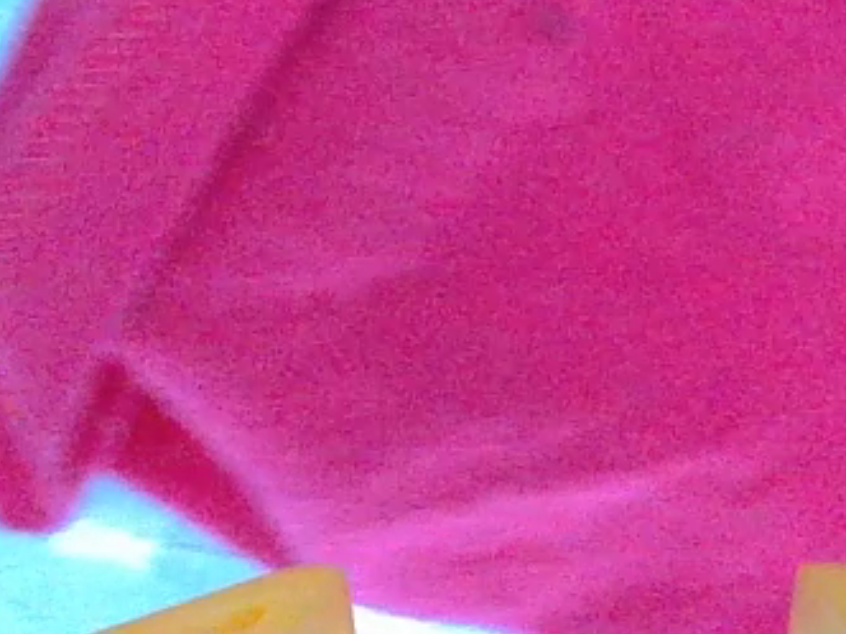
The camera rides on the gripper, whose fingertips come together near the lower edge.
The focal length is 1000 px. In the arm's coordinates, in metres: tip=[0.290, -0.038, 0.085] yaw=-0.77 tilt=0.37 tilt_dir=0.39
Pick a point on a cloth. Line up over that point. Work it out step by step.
Cloth: pixel (783, 138)
Going straight down, the gripper lands at: (503, 417)
Gap right in the picture ≈ 0.045 m
Gap up in the picture ≈ 0.043 m
Picture right, in the arm's axes = (cos(yaw), sin(yaw)) = (cos(-0.77), sin(-0.77)) = (0.718, -0.696)
Picture up, in the arm's axes = (-sin(yaw), cos(yaw)) = (0.696, 0.718)
Move = gap right * picture right + gap up * picture up = 0.045 * (0.718, -0.696) + 0.043 * (0.696, 0.718) = (0.062, 0.000) m
Goal = tip + move = (0.290, -0.038) + (0.062, 0.000) = (0.352, -0.038) m
Distance to move = sqrt(0.062^2 + 0.000^2) = 0.062 m
Lined up already (within 0.02 m)? 0.062 >= 0.02, so no
